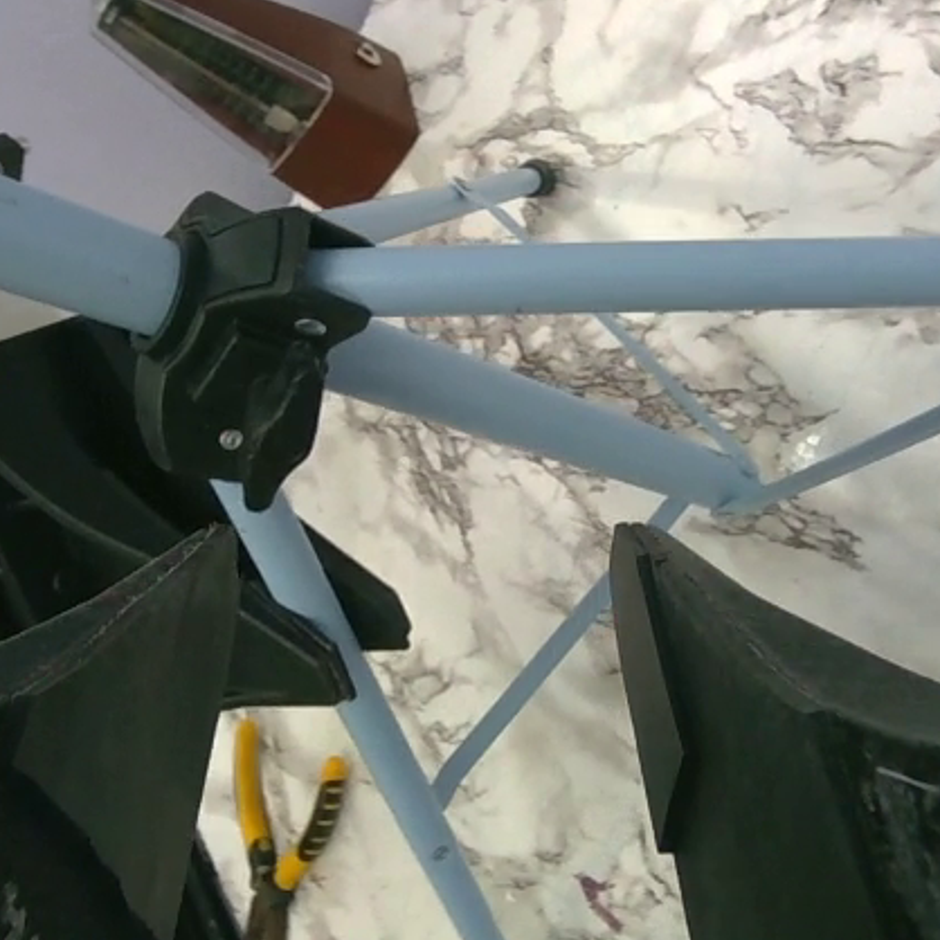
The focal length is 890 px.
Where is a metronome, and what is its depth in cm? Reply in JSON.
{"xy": [288, 82], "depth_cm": 55.6}
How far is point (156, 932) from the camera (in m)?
0.108
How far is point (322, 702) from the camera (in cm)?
20.3
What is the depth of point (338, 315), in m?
0.161
